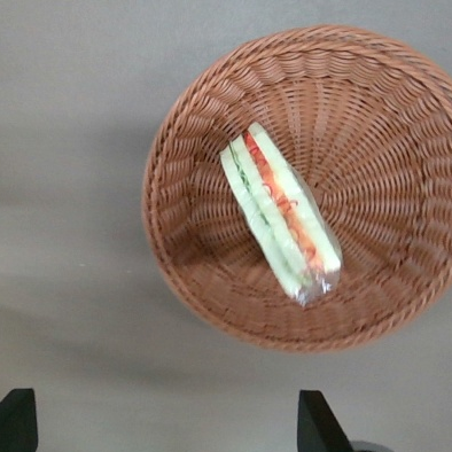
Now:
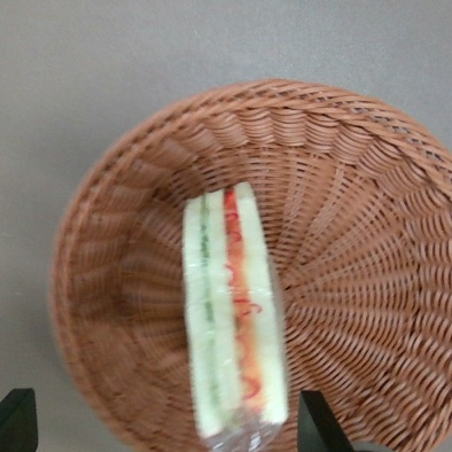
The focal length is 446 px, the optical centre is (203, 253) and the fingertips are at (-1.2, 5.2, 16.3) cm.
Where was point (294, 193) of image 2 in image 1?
[292, 115]
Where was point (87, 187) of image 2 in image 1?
[150, 172]
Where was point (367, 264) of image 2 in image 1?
[367, 143]
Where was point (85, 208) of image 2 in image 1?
[154, 187]
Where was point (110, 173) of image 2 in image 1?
[161, 156]
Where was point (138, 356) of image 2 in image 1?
[230, 279]
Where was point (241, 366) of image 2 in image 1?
[297, 243]
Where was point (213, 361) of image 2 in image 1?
[279, 248]
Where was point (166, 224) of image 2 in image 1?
[212, 176]
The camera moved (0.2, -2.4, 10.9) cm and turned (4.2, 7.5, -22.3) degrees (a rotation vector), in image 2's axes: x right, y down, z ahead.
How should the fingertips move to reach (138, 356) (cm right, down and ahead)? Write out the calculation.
Same point in image 1: (230, 279)
Lens distortion: small
Without the rotation = (230, 279) rotated by (-4.2, -7.5, 22.3) degrees = (155, 308)
Disparity in y = 308 - 356 = -48 px
Pixels from centre = 308 - 253 = 55 px
Depth = (focal length * move down - pixels from centre * move ahead) / disparity = (446 * (-2.4) - 55 * 10.9) / (-48) = (-1070.4 - 599.5) / (-48) = -1669.9 / (-48) = 34.8 cm
Right of the camera = (x - centre x) * depth / focal length = (138 - 203) * 34.8 / 446 = -5.1 cm
Down from the camera = (y - centre y) * depth / focal length = (356 - 253) * 34.8 / 446 = 8.0 cm
From the fingertips = (right, down, depth) - fingertips = (-5.1, 8.0, 34.8) - (-1.2, 5.2, 16.3) = (-3.9, 2.8, 18.5) cm
Between the fingers? no
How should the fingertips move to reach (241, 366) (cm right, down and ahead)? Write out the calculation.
Same point in image 1: (297, 243)
Lens distortion: small
Without the rotation = (297, 243) rotated by (-4.2, -7.5, 22.3) degrees = (230, 300)
Disparity in y = 300 - 366 = -66 px
Pixels from centre = 300 - 253 = 47 px
Depth = (focal length * move down - pixels from centre * move ahead) / disparity = (446 * (-2.4) - 47 * 10.9) / (-66) = (-1070.4 - 512.3) / (-66) = -1582.7 / (-66) = 24.0 cm
Right of the camera = (x - centre x) * depth / focal length = (241 - 203) * 24.0 / 446 = 2.0 cm
Down from the camera = (y - centre y) * depth / focal length = (366 - 253) * 24.0 / 446 = 6.1 cm
From the fingertips = (right, down, depth) - fingertips = (2.0, 6.1, 24.0) - (-1.2, 5.2, 16.3) = (3.2, 0.9, 7.7) cm
Between the fingers? no
